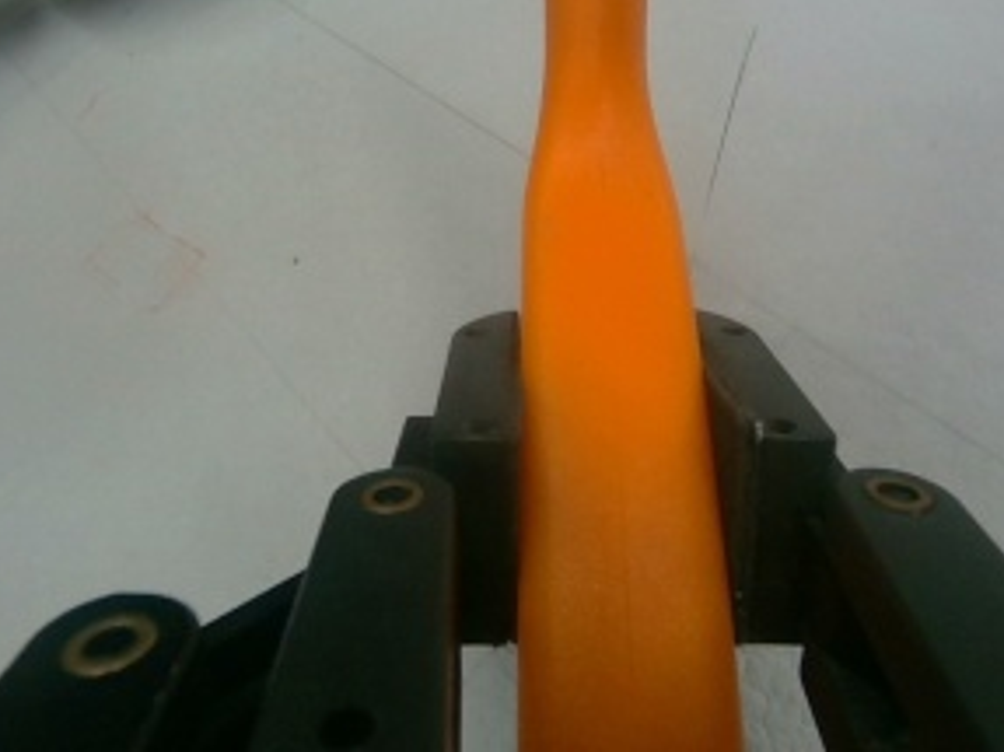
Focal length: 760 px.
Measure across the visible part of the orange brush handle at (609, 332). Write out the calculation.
Physical size ~ 2.1 cm
Edges: (524, 336), (695, 329)
Apparent size = sqrt((695 - 524)**2 + (336 - 329)**2) = 171 px
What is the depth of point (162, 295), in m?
0.233
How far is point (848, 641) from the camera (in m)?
0.068
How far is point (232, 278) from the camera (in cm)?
22.8
